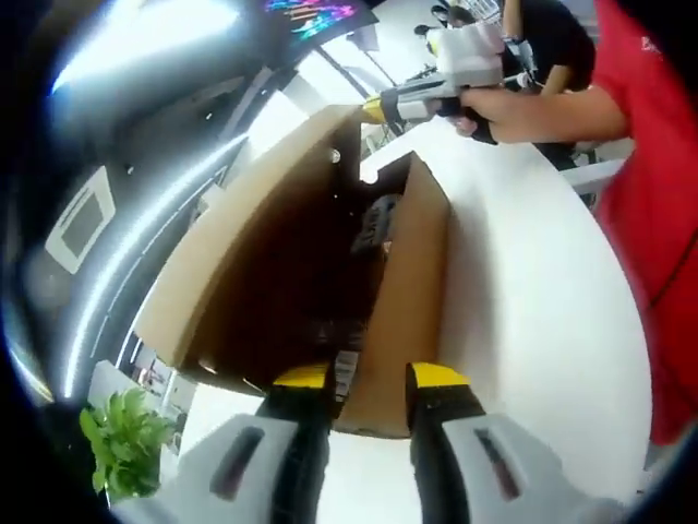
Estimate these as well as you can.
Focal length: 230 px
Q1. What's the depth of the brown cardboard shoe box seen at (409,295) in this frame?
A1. 16.4cm

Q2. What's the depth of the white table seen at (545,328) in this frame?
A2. 12.8cm

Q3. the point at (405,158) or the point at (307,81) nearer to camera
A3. The point at (405,158)

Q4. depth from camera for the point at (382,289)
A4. 13.9cm

